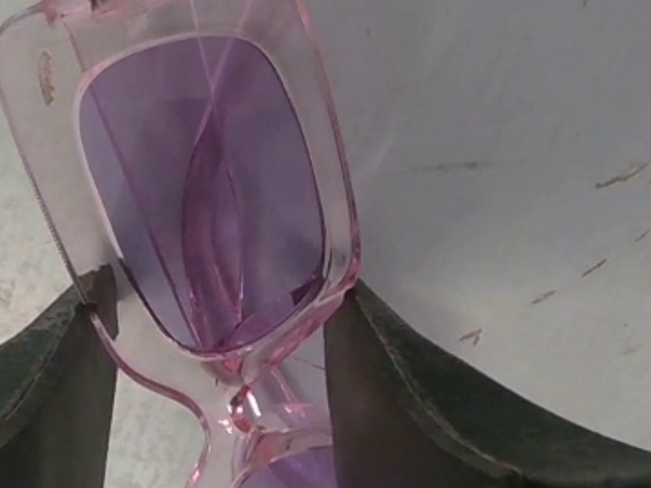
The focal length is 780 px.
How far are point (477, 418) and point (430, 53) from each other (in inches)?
2.72

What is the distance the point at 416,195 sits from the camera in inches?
5.69

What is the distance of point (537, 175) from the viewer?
0.144m

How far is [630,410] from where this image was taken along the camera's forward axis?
0.570 ft

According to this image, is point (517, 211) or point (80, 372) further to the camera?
point (517, 211)

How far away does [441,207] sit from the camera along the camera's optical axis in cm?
14.6

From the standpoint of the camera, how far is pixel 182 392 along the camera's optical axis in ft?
0.495

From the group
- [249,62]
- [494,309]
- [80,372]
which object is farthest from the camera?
[494,309]

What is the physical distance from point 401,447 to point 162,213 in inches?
3.07

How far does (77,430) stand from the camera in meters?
0.074

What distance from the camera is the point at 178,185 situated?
0.136 meters

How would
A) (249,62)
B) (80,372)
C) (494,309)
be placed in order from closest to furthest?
(80,372), (249,62), (494,309)

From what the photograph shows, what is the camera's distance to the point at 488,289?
6.14 inches

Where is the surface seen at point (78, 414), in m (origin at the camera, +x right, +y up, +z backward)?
(-0.025, -0.018, -0.079)

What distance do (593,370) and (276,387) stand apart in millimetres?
65

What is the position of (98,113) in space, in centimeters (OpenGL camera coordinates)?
(-3.9, 2.2, -13.0)

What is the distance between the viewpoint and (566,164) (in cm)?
14.4

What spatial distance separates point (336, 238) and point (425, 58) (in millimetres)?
36

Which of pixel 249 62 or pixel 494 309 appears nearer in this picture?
pixel 249 62

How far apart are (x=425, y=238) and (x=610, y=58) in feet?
0.144

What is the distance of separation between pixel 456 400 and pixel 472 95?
64 millimetres

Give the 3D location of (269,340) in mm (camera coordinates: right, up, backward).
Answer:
(-11, -18, -148)

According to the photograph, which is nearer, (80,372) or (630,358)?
(80,372)
